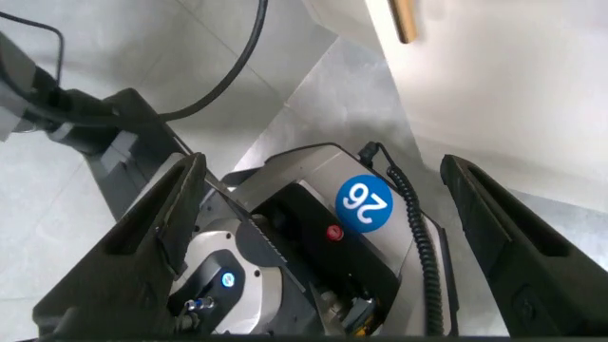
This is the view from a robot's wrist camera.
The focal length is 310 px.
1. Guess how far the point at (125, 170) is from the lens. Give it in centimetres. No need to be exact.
The camera is separated from the point at (125, 170) by 43 centimetres.
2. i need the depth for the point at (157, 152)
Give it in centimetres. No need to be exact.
The depth at the point at (157, 152) is 42 centimetres.
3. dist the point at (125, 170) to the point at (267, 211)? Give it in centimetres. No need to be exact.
Between the point at (125, 170) and the point at (267, 211), the distance is 25 centimetres.
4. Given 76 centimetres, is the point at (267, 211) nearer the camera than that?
yes
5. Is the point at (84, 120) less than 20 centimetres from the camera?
no
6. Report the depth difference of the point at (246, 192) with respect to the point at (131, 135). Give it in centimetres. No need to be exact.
From the camera, the point at (246, 192) is more distant than the point at (131, 135) by 19 centimetres.
